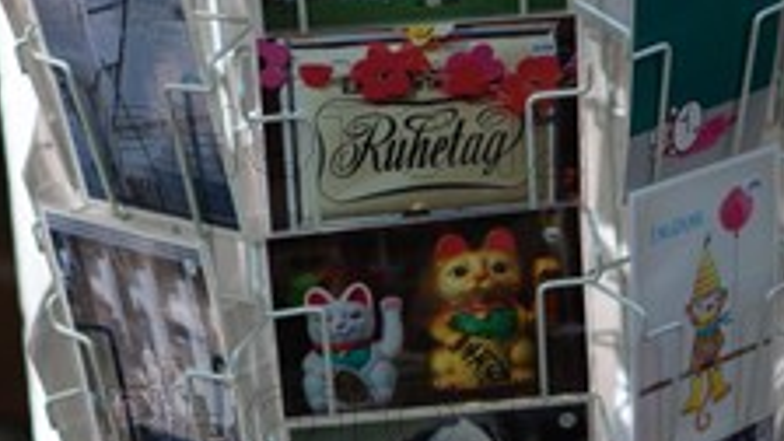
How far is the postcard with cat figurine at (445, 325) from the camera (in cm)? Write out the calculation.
Endpoints: (275, 330), (583, 299)
Real size ≈ 17.8 cm
Apparent size = √((583 − 275)² + (330 − 299)²) = 310 px
Focal length ≈ 3060 px
Distance = focal length × real size ÷ apparent size = 3060 × 17.8 ÷ 310 = 175.7 cm
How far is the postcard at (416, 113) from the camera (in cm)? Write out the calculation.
Endpoints: (266, 135), (575, 113)
Real size ≈ 17.4 cm
Apparent size = √((575 − 266)² + (135 − 113)²) = 310 px
Distance = focal length × real size ÷ apparent size = 3060 × 17.4 ÷ 310 = 171.8 cm
